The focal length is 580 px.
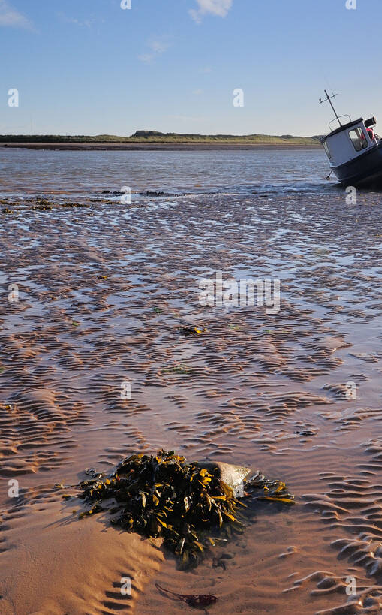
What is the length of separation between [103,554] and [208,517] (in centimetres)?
100

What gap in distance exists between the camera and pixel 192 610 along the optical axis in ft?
13.6

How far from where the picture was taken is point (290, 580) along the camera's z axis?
4.33 m

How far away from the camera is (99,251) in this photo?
1779 centimetres

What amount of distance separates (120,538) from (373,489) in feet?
7.94

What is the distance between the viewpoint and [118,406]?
7502mm

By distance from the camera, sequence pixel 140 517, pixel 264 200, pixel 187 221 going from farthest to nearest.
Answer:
1. pixel 264 200
2. pixel 187 221
3. pixel 140 517

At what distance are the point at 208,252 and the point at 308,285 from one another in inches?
203

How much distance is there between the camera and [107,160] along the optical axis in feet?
249

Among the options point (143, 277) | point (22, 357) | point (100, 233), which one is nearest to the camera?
point (22, 357)

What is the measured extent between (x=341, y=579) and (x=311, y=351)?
518 centimetres

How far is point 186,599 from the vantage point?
167 inches

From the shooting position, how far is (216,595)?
4255 mm

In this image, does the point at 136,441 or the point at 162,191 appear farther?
the point at 162,191

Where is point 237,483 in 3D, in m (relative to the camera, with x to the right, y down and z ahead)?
(0.45, 1.69, 5.50)

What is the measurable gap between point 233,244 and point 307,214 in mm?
9315

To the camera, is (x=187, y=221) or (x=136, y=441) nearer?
(x=136, y=441)

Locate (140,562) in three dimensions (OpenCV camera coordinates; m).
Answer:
(-0.40, 2.06, 4.65)

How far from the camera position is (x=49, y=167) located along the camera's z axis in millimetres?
60423

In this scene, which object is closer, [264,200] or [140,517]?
[140,517]

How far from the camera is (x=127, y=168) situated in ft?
200

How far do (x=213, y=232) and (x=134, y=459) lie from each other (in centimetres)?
1681

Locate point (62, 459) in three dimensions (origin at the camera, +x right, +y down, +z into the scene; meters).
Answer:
(-1.36, 1.63, 6.27)
